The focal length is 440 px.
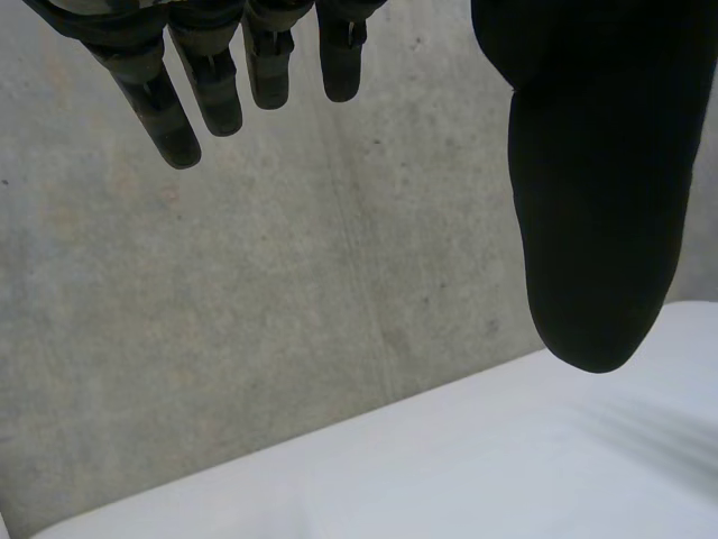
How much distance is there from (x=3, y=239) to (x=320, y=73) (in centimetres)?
50.3

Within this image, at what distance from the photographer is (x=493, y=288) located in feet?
2.561

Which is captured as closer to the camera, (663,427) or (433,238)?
(663,427)

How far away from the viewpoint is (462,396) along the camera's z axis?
69.4 cm

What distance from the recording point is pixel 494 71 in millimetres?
759

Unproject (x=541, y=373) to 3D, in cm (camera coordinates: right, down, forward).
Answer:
(29.2, 16.1, 70.6)

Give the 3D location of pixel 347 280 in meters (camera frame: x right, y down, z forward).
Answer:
(-0.021, 0.011, 0.710)

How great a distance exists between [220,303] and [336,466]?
286mm

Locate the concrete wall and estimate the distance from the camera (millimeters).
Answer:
(338,282), 707 millimeters

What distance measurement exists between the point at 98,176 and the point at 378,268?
1.414 feet

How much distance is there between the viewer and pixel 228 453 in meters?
0.672

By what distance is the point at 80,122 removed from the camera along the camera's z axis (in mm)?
600

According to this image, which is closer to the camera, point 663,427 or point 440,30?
point 663,427

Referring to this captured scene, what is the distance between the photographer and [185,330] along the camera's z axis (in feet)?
2.131

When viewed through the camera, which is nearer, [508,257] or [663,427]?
[663,427]

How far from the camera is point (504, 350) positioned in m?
0.793

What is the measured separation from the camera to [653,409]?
1.728ft

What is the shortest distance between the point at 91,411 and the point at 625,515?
659 millimetres
